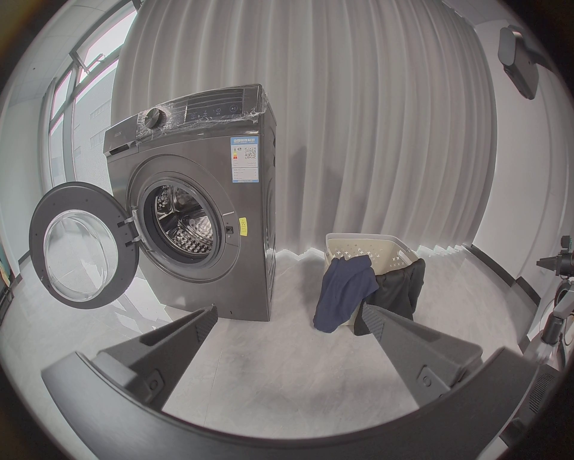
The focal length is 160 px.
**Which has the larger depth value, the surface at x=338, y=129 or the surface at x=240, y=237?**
The surface at x=338, y=129 is the more distant one.

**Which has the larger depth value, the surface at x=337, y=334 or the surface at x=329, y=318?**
The surface at x=337, y=334 is the more distant one.

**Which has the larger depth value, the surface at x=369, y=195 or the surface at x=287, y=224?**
The surface at x=287, y=224 is the more distant one.

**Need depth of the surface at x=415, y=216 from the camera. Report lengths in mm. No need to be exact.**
Looks like 997 millimetres.

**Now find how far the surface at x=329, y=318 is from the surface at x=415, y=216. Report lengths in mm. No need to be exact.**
About 1080 millimetres apart.

